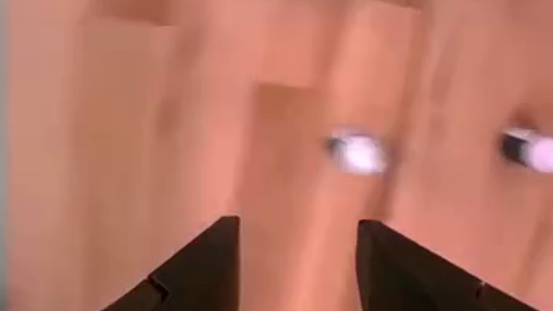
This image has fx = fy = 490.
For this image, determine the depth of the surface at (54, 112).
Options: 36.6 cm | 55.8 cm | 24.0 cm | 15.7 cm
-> 24.0 cm
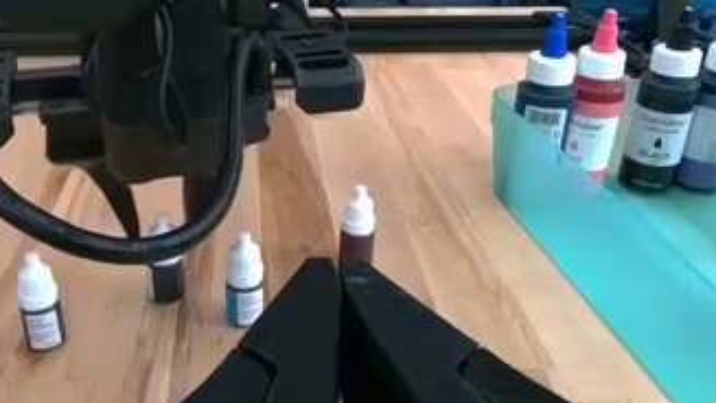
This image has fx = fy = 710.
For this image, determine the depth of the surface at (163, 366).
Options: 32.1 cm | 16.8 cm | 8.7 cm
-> 32.1 cm
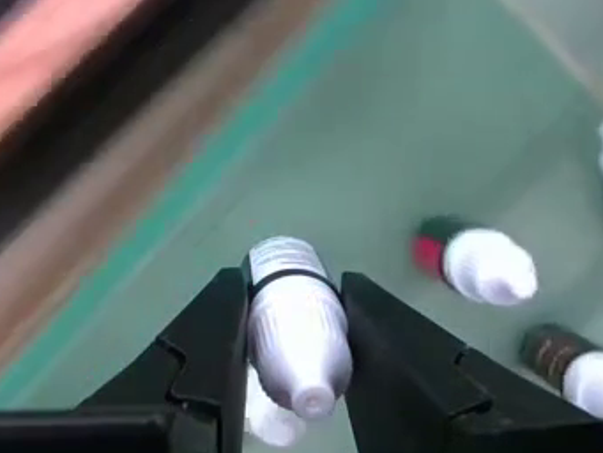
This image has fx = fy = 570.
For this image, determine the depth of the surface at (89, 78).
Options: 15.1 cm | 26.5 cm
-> 15.1 cm
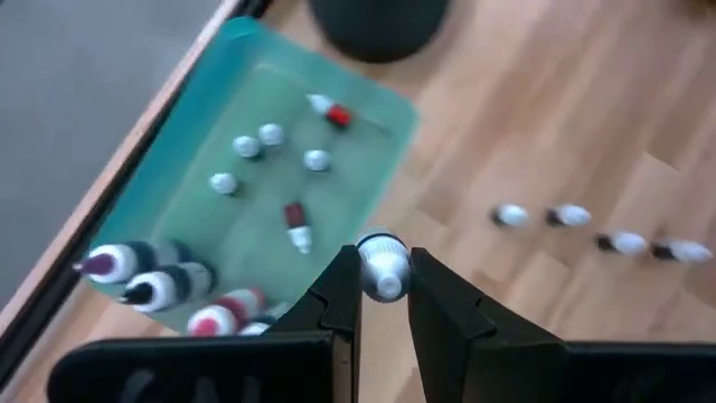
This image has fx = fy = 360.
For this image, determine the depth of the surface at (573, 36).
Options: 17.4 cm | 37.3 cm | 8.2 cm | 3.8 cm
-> 37.3 cm
